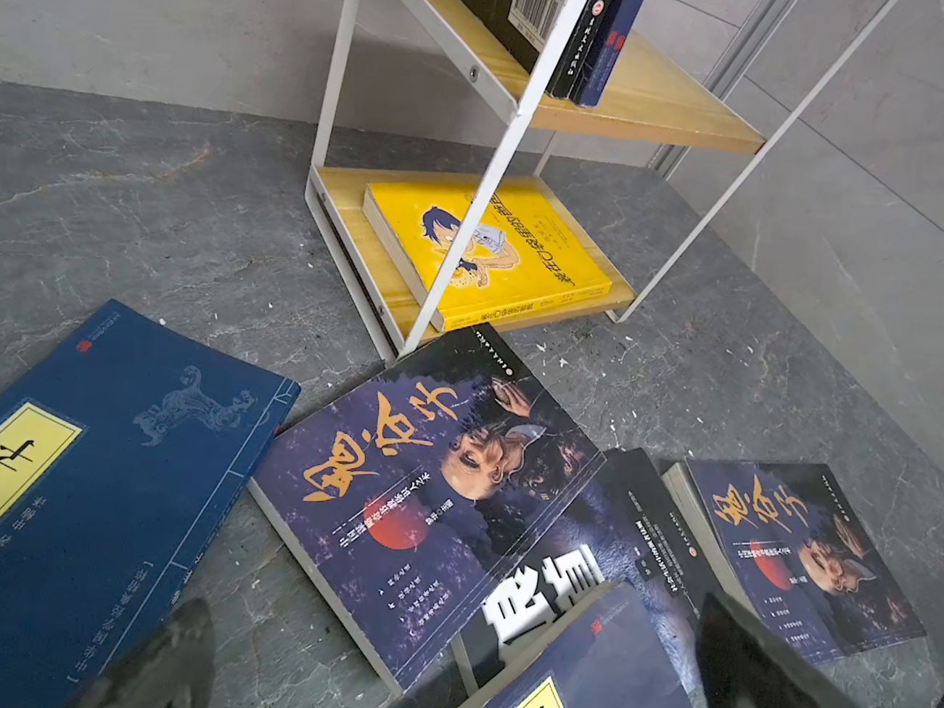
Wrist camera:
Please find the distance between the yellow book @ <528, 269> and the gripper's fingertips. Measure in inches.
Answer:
around 14.7in
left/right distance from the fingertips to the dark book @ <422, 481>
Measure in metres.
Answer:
left 0.022m
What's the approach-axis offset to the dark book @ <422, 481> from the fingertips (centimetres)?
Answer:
around 17.5cm
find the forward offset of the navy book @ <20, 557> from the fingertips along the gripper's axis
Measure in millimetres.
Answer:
around 98mm
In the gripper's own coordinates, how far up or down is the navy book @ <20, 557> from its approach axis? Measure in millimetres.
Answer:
down 90mm
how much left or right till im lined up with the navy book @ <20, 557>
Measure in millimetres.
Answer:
left 200mm
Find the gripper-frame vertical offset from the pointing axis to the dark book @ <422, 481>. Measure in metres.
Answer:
down 0.113m
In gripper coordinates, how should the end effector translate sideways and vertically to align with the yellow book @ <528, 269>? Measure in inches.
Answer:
right 2.6in / down 1.8in
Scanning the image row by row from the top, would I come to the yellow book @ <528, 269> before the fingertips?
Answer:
yes
